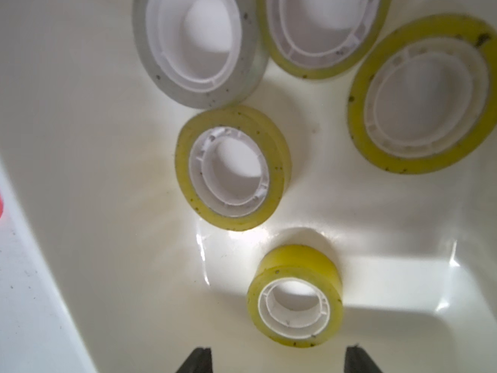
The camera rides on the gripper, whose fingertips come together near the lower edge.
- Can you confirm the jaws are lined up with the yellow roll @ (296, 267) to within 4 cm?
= Yes
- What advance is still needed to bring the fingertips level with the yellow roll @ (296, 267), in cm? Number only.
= 3.2
